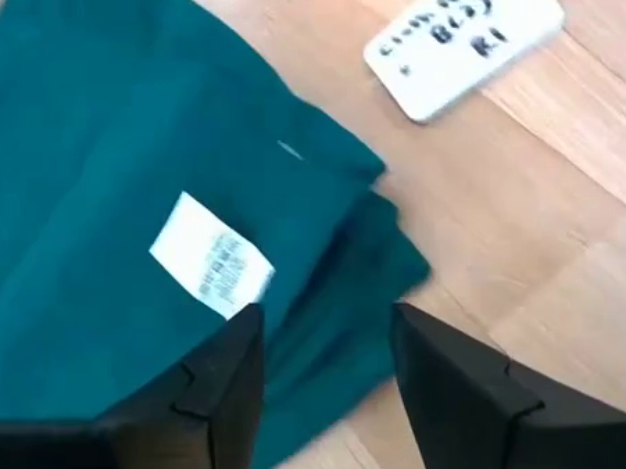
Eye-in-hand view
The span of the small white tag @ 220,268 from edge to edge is 2.8 centimetres.
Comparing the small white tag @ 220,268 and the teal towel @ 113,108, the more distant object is the teal towel.
